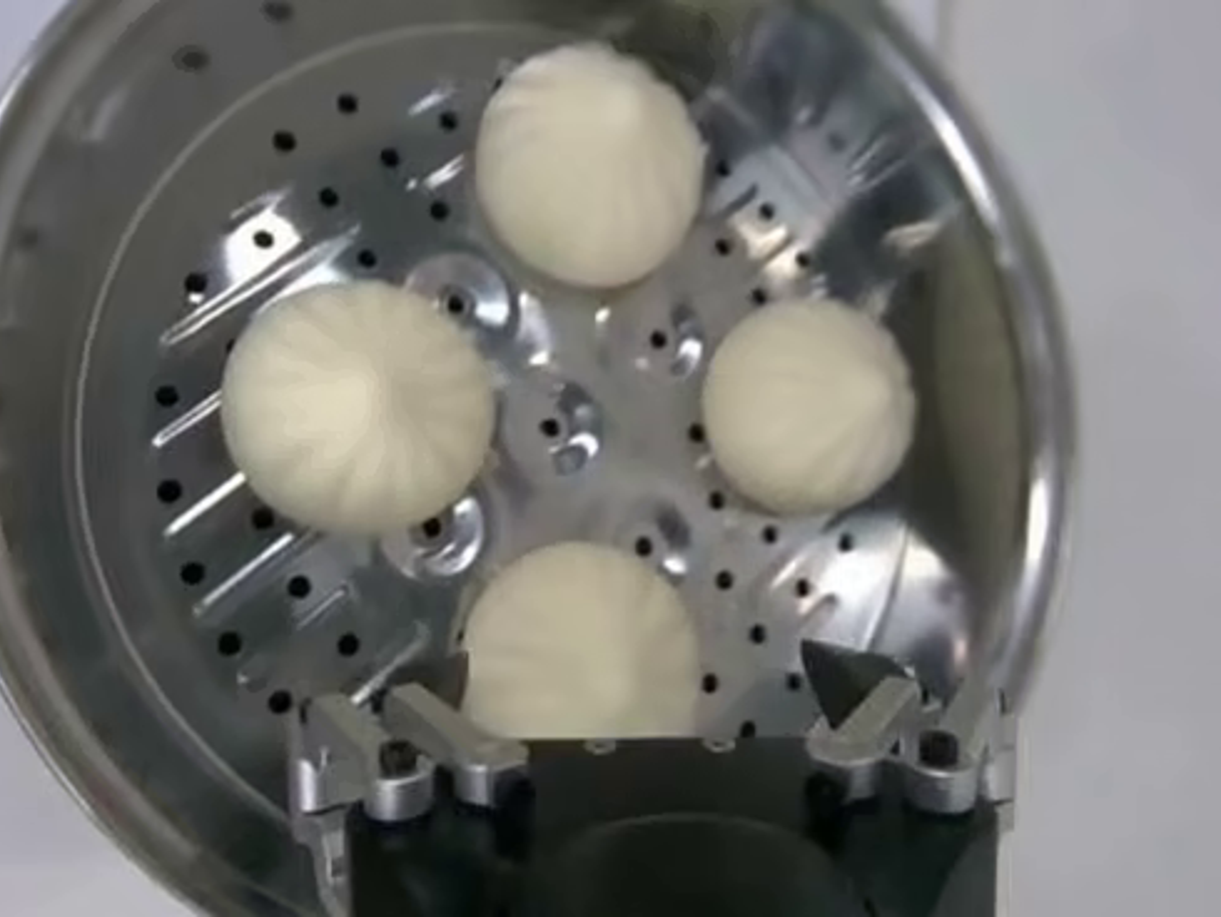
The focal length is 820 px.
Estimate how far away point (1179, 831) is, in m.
0.452
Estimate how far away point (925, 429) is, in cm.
28.2
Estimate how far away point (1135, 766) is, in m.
0.447
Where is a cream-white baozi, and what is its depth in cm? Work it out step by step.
Location: (355, 399)
Edges: (223, 407), (492, 407)
Apparent size = 492 − 223 = 269 px
Actual size ≈ 6.9 cm
Depth = focal length × actual size ÷ apparent size = 820 × 6.9 ÷ 269 = 21.0 cm
